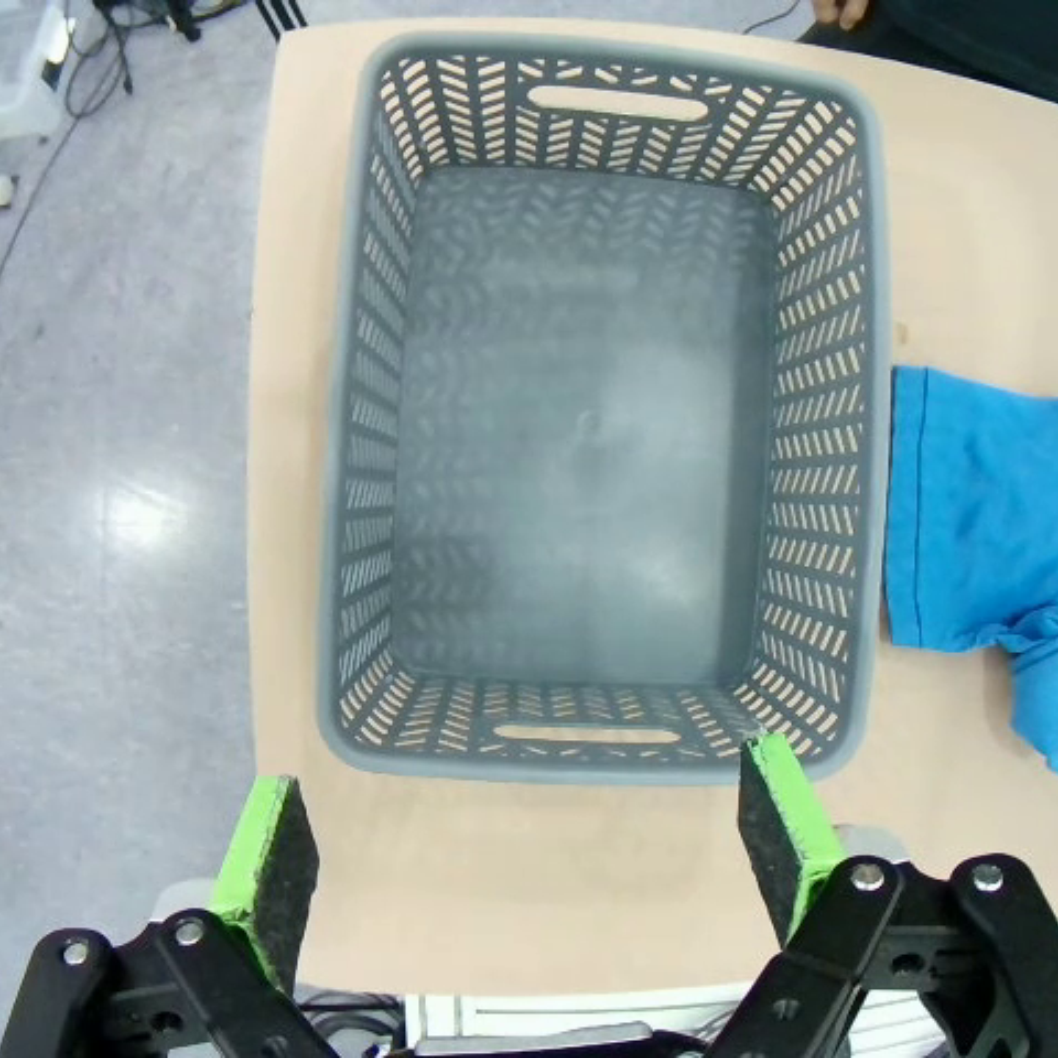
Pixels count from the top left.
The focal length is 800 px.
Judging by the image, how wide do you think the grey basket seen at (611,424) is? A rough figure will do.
219 mm
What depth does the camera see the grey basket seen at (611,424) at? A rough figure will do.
420 mm
